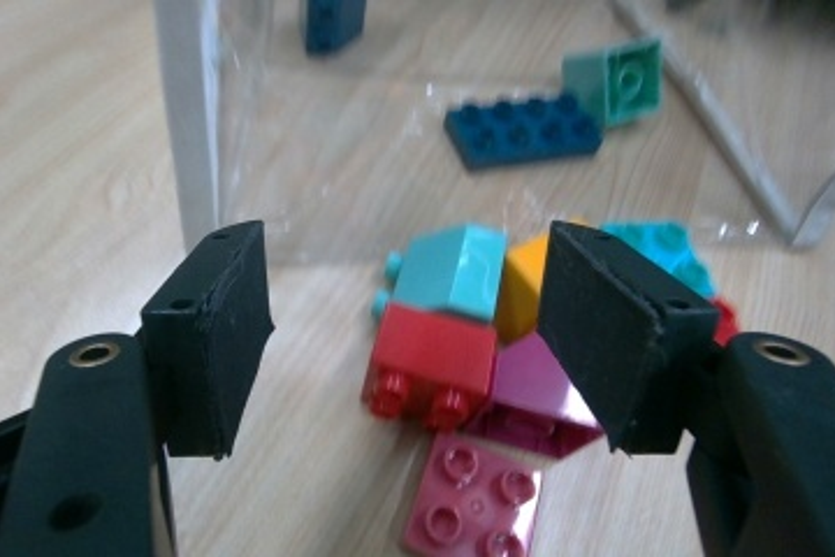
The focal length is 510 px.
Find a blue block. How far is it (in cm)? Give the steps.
Location: (536, 128)
Endpoints: (450, 140), (594, 120)
Span in the image = √((594 − 450)² + (140 − 120)²) = 145 px
Actual span ≈ 6.6 cm
Depth = focal length × actual span / span in the image = 510 × 6.6 / 145 = 23.2 cm
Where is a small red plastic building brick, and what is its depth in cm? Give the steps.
Location: (472, 516)
Endpoints: (421, 489), (531, 524)
Span in the image = √((531 − 421)² + (524 − 489)²) = 115 px
Actual span ≈ 3.0 cm
Depth = focal length × actual span / span in the image = 510 × 3.0 / 115 = 13.3 cm
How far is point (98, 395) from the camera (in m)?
0.06
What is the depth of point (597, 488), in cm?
14.8
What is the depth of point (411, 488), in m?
0.14
